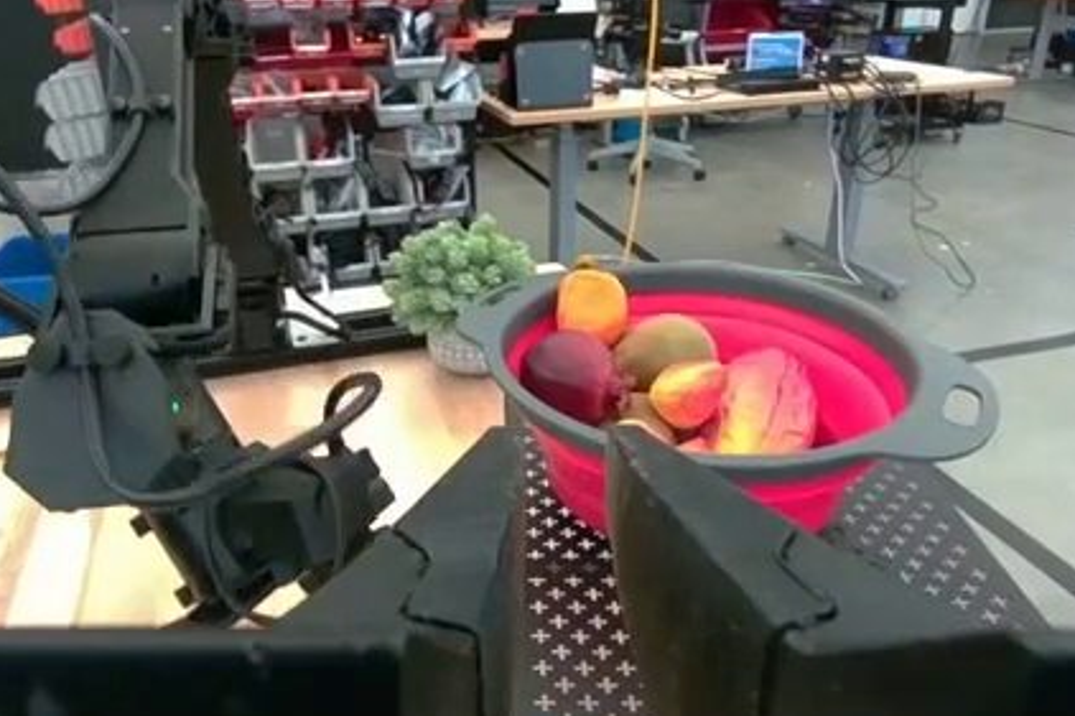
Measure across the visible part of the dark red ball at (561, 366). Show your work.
Real size ≈ 4.8 cm
Opposite edges: (527, 349), (620, 396)
Size in pixels = √((620 − 527)² + (396 − 349)²) = 104 px
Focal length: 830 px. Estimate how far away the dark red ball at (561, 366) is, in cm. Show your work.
Depth = focal length × real size ÷ size in pixels = 830 × 4.8 ÷ 104 = 38.3 cm
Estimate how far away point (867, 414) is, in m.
0.382
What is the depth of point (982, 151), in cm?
477.7
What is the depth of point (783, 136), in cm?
513.6
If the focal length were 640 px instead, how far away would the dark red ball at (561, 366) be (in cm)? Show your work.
Depth = focal length × real size ÷ size in pixels = 640 × 4.8 ÷ 104 = 29.5 cm
